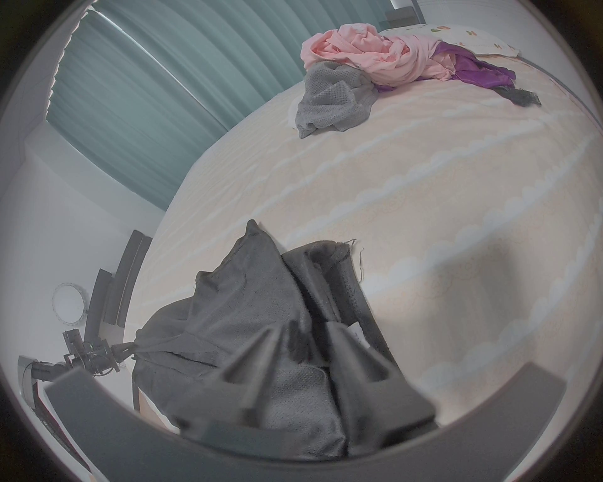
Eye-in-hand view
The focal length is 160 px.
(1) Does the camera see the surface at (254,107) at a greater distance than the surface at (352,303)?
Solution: Yes.
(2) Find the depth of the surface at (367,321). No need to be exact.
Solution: ~4 in.
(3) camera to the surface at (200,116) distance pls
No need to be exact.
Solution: ~41 in.
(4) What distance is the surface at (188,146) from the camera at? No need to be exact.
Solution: ~50 in.
